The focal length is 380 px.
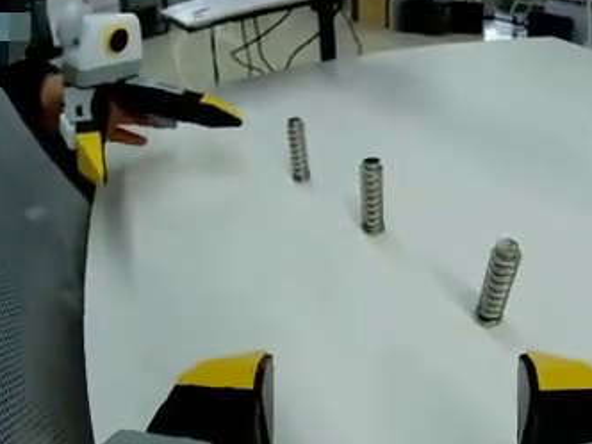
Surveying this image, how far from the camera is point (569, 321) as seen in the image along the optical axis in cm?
17.5

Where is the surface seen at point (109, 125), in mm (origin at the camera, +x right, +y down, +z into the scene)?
(-206, -96, 363)

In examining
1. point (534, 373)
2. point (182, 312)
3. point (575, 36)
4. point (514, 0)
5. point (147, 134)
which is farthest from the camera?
point (514, 0)

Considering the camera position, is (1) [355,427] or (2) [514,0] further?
(2) [514,0]

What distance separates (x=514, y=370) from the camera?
0.163m

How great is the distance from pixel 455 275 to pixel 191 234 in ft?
0.662

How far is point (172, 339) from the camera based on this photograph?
0.217 metres

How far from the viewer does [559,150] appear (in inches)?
13.00

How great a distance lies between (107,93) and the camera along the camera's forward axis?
306 millimetres

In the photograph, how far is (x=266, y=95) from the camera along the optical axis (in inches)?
21.85

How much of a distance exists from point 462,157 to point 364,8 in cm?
490.6

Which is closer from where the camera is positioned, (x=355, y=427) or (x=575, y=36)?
(x=355, y=427)

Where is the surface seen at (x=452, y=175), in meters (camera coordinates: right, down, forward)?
(0.140, -0.041, 0.316)

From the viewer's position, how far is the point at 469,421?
0.148m

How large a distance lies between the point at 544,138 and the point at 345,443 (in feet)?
1.271

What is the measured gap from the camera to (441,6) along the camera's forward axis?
3834 millimetres

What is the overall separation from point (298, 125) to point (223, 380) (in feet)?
0.830

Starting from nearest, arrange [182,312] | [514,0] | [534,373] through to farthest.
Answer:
[534,373]
[182,312]
[514,0]

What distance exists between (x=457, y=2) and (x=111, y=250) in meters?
4.929

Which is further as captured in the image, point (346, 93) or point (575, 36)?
point (575, 36)

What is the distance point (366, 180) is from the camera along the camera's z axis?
0.251m

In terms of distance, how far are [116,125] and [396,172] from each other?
0.304m

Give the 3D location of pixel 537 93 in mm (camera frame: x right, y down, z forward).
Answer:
(372, -201, 476)
